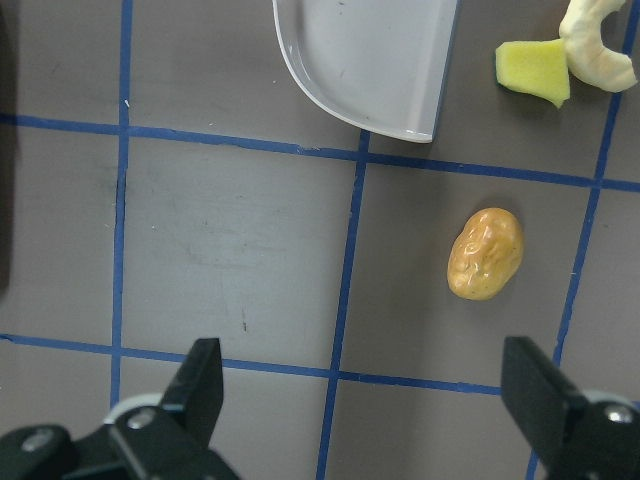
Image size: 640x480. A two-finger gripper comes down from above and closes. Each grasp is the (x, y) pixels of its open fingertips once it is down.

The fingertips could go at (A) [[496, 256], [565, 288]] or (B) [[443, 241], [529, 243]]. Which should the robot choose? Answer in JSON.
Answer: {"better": "B", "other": "finger_hits_object"}

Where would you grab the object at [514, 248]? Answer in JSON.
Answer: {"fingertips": [[450, 235], [518, 272]]}

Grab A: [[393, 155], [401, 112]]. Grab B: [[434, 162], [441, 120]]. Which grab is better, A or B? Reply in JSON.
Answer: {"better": "A", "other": "slips"}

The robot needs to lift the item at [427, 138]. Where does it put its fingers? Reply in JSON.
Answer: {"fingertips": [[362, 142], [369, 114]]}

